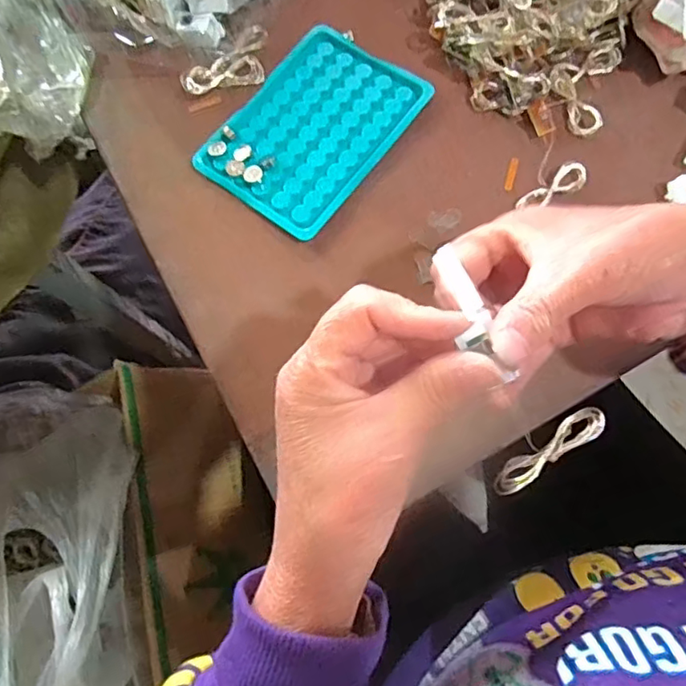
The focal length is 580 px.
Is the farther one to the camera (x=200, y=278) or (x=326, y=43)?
(x=326, y=43)

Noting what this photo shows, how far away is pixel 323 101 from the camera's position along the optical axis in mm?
365

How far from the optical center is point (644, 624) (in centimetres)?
23.1

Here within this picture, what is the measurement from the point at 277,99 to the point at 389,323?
223mm

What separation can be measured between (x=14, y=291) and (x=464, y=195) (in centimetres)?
38.8

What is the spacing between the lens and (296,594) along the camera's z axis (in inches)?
8.58

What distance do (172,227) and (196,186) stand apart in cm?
3.0

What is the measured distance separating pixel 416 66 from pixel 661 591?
1.061ft

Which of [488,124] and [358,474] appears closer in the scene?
[358,474]

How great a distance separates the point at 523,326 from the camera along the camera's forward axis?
0.698 ft

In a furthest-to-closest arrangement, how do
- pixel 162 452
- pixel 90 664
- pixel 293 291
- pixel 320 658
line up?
1. pixel 162 452
2. pixel 90 664
3. pixel 293 291
4. pixel 320 658

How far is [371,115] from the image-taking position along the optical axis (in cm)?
35.9

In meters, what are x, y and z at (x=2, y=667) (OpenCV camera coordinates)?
(-0.222, 0.211, 0.391)

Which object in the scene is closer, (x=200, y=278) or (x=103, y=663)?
(x=200, y=278)

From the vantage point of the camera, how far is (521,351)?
21.0cm

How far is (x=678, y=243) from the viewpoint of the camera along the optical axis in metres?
0.215

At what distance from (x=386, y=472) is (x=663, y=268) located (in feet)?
0.424

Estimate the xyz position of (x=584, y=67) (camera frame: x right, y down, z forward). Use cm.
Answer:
(15.2, -17.3, 35.7)

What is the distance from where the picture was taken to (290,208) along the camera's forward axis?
0.344m

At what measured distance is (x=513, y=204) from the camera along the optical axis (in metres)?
0.334

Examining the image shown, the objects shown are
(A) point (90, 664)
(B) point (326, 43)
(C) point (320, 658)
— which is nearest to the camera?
(C) point (320, 658)

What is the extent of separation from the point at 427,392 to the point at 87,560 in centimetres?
31.7

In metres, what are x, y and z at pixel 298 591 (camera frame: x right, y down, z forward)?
(-0.016, 0.091, 0.218)
